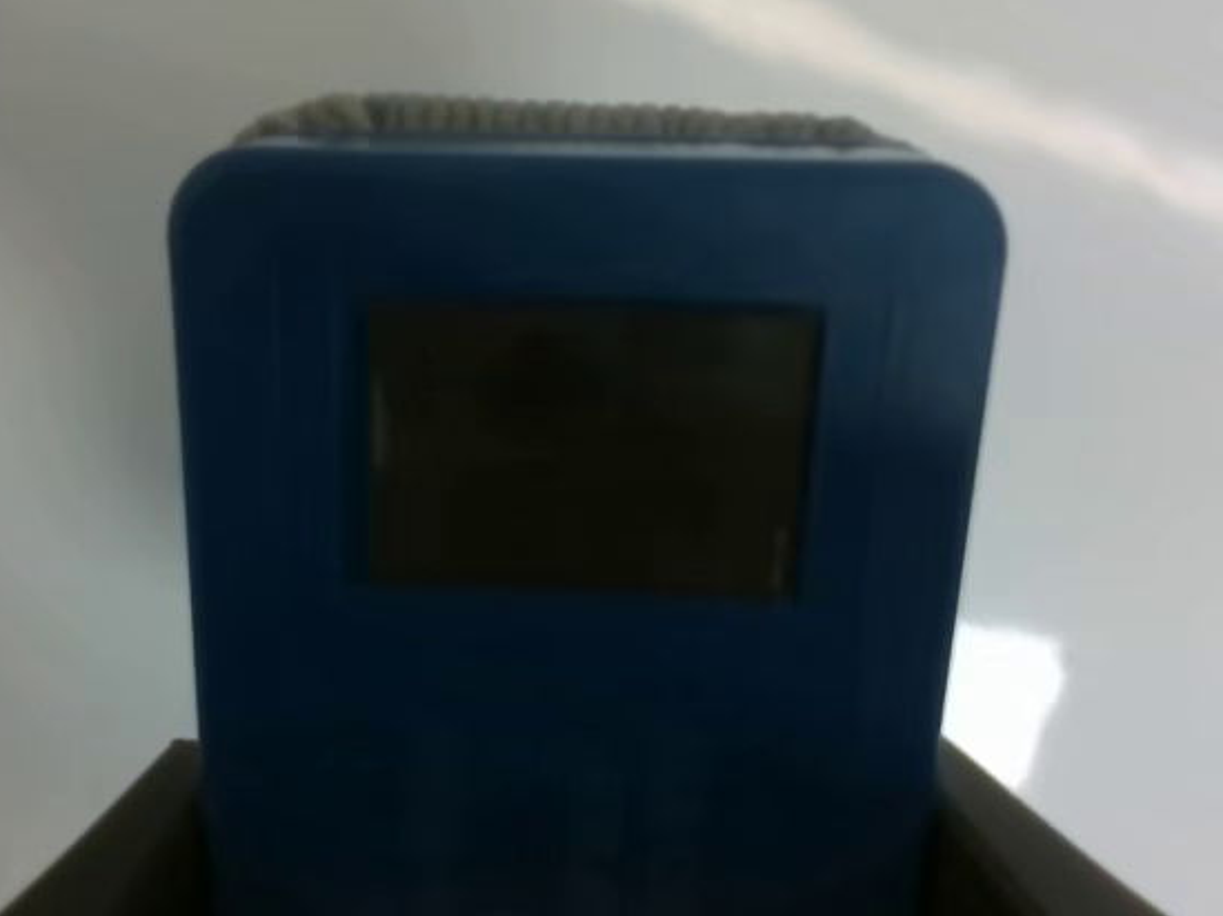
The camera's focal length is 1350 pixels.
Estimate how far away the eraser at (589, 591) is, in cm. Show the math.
Physical size ≈ 5.2 cm
Edges: (192, 591), (957, 591)
Apparent size = 957 - 192 = 765 px
Distance = focal length · physical size / apparent size = 1350 · 5.2 / 765 = 9.2 cm
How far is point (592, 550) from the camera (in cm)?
9.1
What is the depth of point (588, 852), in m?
0.097
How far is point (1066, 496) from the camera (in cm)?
20.2
